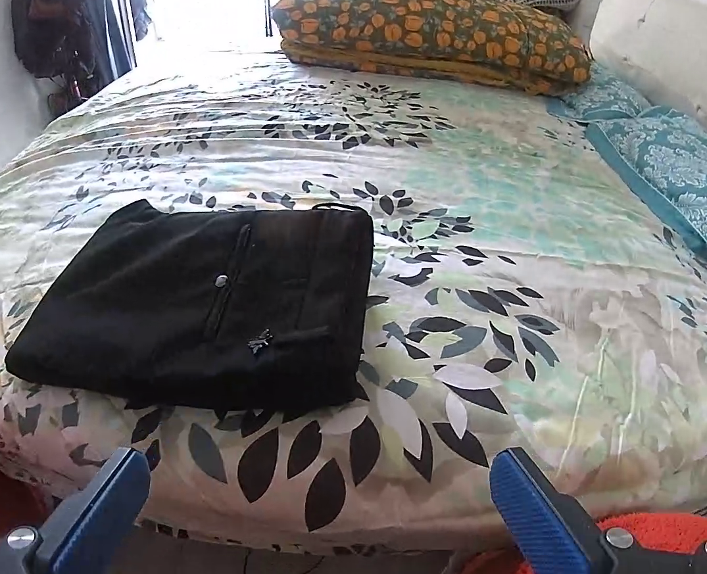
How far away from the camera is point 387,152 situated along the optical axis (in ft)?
2.251

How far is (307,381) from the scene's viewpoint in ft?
0.896

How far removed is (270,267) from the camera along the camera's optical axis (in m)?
0.329

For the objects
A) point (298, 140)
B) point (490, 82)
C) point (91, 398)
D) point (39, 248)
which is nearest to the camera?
point (91, 398)

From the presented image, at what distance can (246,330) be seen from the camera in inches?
11.57

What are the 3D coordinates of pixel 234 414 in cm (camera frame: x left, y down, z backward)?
(9.3, 10.0, -29.8)

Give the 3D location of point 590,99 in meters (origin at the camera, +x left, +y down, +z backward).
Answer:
(-0.711, -0.575, -0.965)

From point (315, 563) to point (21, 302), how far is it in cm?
61.0

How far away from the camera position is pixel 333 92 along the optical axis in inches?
36.57

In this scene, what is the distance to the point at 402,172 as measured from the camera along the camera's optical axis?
62.7 centimetres

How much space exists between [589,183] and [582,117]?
435 millimetres

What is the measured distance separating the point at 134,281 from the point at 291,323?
0.163 m

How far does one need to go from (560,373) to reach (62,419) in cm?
45.5

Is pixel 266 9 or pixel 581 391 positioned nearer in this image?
pixel 581 391

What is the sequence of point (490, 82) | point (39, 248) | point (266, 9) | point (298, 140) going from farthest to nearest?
point (266, 9), point (490, 82), point (298, 140), point (39, 248)

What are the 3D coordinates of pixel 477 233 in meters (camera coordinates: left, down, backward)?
(-0.162, -0.072, -0.512)

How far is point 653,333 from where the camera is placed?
1.268ft

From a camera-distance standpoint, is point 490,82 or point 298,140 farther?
point 490,82

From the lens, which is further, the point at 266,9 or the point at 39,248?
the point at 266,9

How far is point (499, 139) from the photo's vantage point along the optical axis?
0.790m

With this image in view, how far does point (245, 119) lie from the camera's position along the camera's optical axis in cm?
75.7

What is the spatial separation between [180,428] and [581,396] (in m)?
0.352

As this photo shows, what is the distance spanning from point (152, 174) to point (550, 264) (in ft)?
1.988
